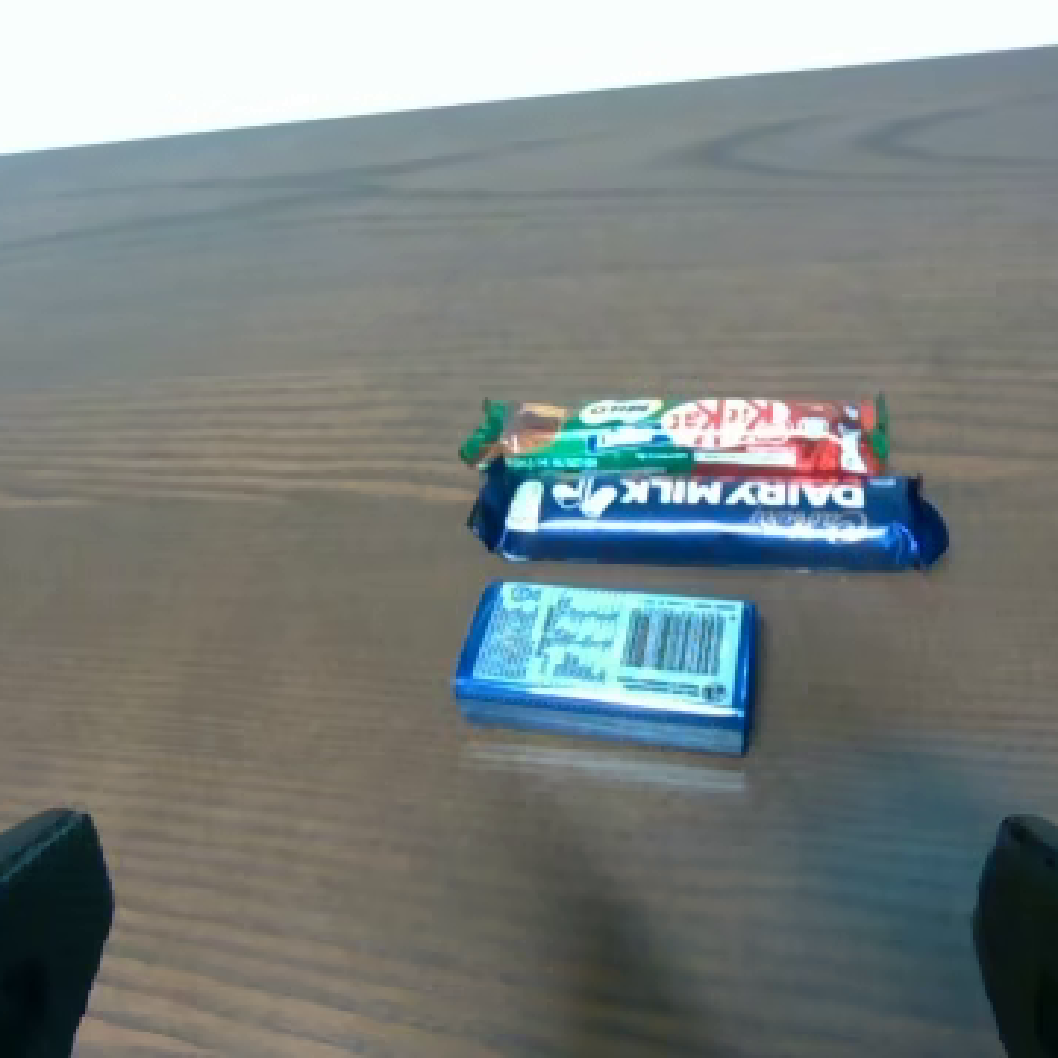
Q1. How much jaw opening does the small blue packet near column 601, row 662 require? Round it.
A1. roughly 0.04 metres

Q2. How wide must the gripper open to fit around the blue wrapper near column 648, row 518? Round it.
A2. Close to 0.03 metres.

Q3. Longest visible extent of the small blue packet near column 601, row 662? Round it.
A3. 0.08 metres or so.

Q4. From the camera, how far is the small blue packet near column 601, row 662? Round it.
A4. Estimated at 0.25 metres.

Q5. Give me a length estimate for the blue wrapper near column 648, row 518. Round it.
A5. It measures roughly 0.14 metres.

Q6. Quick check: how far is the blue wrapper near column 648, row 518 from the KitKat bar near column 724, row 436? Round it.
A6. It's about 0.04 metres.

